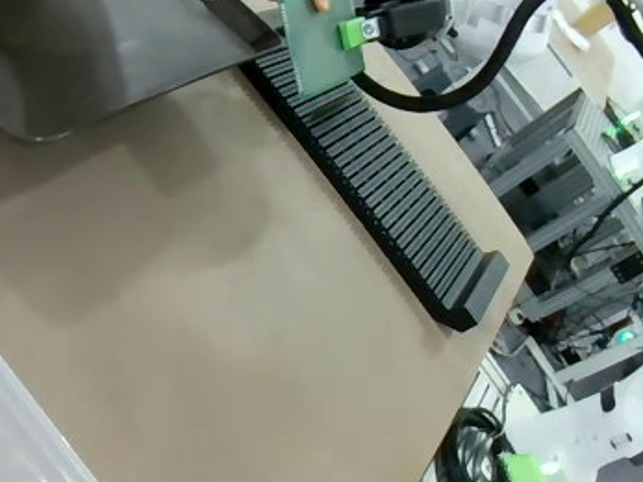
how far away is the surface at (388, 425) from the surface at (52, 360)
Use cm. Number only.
36.5
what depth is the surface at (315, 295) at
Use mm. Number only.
709
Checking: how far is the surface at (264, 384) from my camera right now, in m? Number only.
0.598
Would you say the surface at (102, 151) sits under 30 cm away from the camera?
no
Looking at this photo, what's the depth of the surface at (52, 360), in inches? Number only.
18.4
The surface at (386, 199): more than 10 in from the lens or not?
yes
